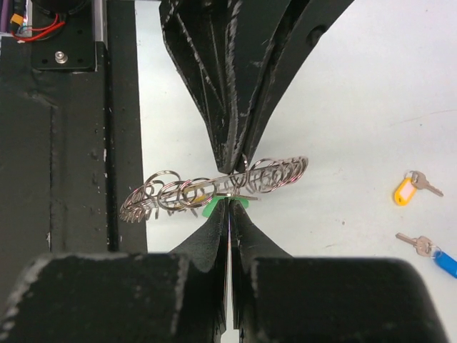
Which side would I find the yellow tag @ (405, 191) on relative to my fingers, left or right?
That's right.
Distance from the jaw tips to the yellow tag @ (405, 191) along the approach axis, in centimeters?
I'd say 13.9 centimeters.
